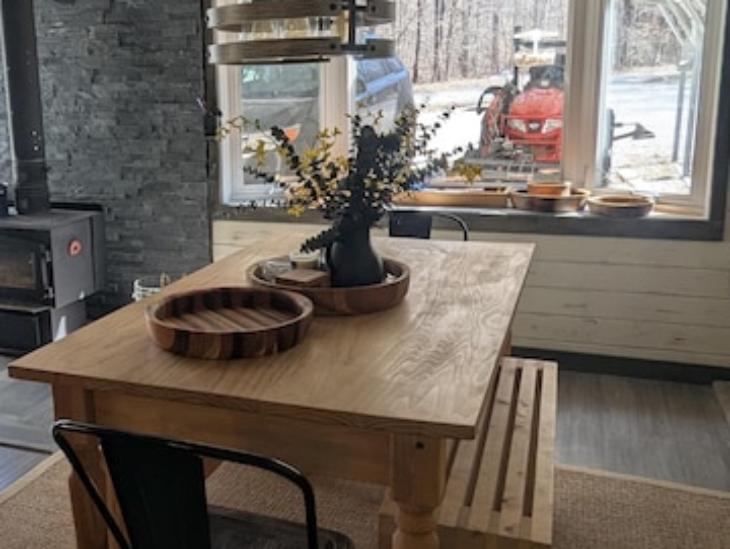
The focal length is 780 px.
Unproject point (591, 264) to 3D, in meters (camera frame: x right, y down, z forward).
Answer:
(1.04, -0.05, 3.85)

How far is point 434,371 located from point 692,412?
7.35ft

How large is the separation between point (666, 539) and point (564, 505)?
0.99 ft

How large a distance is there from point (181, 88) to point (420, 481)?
318cm

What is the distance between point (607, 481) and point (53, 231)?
2.72m

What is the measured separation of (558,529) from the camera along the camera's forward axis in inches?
98.7

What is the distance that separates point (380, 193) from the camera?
2.01 meters

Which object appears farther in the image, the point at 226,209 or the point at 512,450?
the point at 226,209

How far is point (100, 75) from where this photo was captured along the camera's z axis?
13.8 feet

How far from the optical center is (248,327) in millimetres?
1816

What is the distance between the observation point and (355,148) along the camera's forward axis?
200 centimetres

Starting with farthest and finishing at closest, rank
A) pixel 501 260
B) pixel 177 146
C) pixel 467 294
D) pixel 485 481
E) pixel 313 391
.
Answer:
pixel 177 146 → pixel 501 260 → pixel 467 294 → pixel 485 481 → pixel 313 391

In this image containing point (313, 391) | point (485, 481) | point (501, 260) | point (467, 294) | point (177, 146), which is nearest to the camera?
point (313, 391)

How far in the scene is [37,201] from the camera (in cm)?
404

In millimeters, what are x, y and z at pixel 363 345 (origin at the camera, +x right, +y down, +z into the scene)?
(-8, 160, 1788)

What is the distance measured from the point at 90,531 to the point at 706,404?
109 inches

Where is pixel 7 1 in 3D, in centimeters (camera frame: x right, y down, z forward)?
(-184, -141, 375)

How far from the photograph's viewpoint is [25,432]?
3031 millimetres

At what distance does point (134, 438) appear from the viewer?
119cm

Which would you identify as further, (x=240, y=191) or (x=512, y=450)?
(x=240, y=191)

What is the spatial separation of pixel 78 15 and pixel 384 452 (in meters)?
3.60

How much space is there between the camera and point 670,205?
3.91 m

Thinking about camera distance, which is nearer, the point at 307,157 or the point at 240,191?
the point at 307,157
